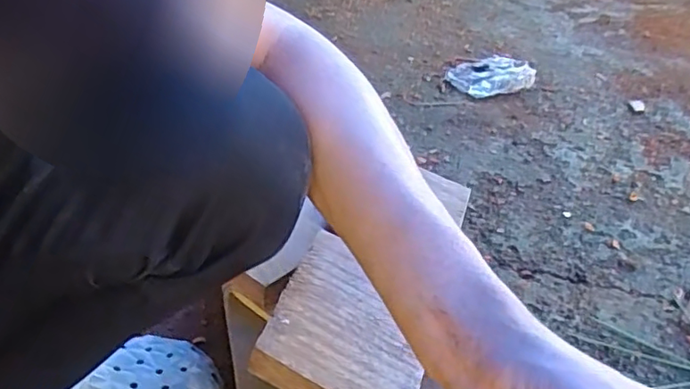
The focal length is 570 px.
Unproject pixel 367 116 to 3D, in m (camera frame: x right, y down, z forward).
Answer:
(0.014, -0.047, 0.344)

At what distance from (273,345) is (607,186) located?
26.35 inches

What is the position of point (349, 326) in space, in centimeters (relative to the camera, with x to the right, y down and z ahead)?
(0.3, 10.6, 45.6)

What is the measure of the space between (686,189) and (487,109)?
364mm

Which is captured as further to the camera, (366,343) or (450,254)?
(366,343)

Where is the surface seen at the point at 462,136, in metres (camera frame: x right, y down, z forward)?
(0.212, -0.106, 1.028)

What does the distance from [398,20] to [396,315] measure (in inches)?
50.74

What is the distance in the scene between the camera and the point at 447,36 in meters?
1.364

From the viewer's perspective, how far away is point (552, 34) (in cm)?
133.4

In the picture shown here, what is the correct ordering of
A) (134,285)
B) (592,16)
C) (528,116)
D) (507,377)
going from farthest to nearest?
(592,16) > (528,116) > (134,285) > (507,377)

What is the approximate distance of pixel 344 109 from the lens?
345mm

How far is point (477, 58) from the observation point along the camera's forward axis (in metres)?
1.225

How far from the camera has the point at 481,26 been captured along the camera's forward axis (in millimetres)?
1406

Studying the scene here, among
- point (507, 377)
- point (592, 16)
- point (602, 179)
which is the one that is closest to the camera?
point (507, 377)

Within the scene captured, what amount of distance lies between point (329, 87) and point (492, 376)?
191 millimetres

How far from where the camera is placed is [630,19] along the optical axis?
1.398 metres

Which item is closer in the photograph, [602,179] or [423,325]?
[423,325]

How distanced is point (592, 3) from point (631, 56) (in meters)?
0.297

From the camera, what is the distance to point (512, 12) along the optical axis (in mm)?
1469

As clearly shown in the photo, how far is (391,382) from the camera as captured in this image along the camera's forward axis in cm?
43.3

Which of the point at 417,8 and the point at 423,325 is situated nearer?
the point at 423,325

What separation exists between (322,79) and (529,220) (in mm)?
575

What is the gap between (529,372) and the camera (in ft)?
0.814
